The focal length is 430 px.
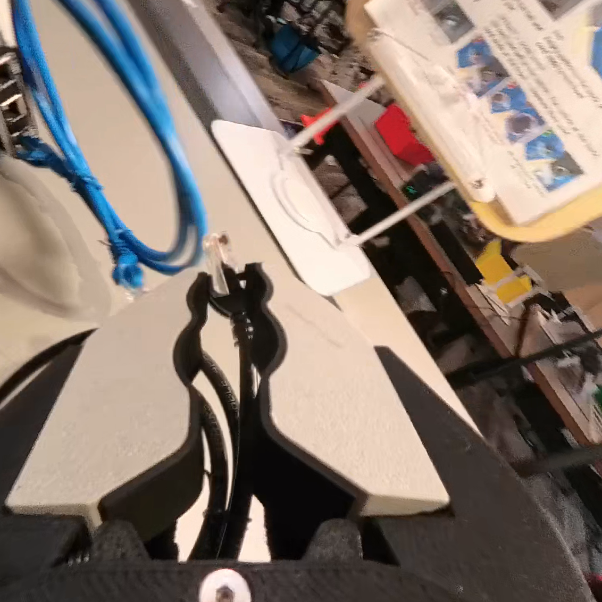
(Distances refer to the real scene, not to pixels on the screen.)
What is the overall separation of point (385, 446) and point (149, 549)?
17.2 centimetres

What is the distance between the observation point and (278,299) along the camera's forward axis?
11.1 centimetres

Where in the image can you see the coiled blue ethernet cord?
(110, 122)

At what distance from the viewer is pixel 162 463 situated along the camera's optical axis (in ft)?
0.217

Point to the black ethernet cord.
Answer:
(220, 398)

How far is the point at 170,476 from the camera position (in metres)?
0.067

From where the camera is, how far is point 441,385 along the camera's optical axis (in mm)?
557

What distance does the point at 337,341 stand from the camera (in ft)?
0.323

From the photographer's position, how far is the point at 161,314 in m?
0.100

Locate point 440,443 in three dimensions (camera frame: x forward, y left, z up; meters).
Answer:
(0.077, -0.023, -0.024)

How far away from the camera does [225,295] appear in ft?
0.444

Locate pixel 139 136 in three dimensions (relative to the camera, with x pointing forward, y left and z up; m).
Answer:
(0.347, 0.140, 0.140)

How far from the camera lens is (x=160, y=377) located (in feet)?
0.272
